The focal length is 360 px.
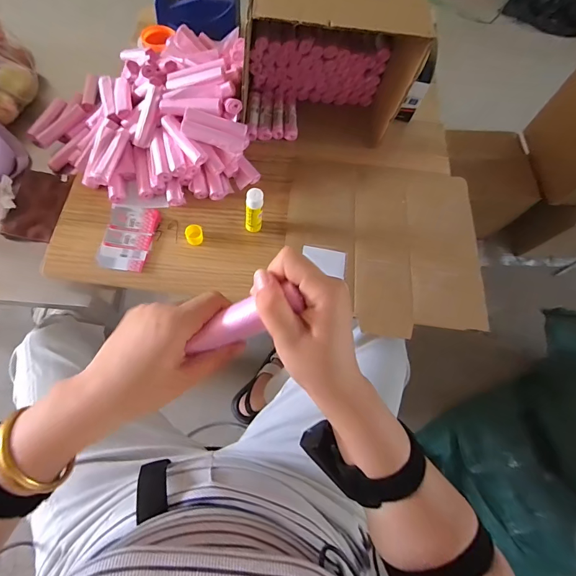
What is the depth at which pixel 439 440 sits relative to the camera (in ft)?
3.43

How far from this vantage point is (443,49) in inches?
76.43

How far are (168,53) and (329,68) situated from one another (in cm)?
33.4

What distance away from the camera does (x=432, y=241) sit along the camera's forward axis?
72.1 cm

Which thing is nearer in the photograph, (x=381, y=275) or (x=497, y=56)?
(x=381, y=275)

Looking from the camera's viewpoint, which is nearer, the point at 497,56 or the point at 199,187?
the point at 199,187

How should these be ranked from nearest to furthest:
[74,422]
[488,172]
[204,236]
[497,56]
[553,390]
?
[74,422] < [204,236] < [553,390] < [488,172] < [497,56]

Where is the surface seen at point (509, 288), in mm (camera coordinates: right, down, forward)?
(735, -4, 1294)

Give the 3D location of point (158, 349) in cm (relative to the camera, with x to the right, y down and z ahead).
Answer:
(-9.7, 4.5, 26.7)

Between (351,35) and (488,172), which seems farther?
(488,172)

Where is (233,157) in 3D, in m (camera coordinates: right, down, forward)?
(-0.108, -0.256, 0.683)

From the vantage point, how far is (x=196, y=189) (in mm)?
680

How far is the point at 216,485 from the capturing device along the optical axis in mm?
425

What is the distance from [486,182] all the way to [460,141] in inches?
6.39

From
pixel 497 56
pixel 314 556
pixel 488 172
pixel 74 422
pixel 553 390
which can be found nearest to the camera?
pixel 74 422

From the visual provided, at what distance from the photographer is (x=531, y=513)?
3.075 ft

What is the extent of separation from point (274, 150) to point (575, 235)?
1091 millimetres

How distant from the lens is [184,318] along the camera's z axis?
10.85 inches

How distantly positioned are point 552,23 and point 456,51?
1.337ft

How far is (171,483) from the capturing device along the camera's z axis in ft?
1.37

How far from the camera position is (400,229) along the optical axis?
72.3 centimetres

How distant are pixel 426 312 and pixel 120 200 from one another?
0.61 metres

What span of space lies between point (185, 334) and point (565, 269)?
4.678 ft
